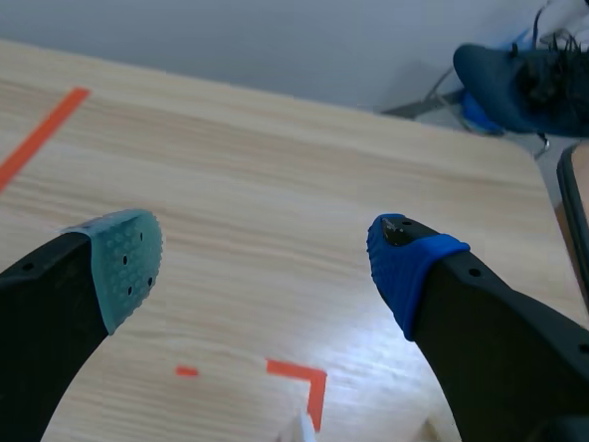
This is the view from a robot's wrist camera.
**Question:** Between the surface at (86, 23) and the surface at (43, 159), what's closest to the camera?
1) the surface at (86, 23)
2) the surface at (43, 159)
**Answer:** 2)

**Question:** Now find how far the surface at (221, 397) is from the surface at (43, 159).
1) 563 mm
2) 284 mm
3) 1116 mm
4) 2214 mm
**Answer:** 2)

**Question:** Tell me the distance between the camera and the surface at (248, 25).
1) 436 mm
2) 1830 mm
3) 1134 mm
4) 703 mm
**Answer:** 3)

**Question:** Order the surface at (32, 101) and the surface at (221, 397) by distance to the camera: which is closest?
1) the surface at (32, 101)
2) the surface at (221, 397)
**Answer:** 2)

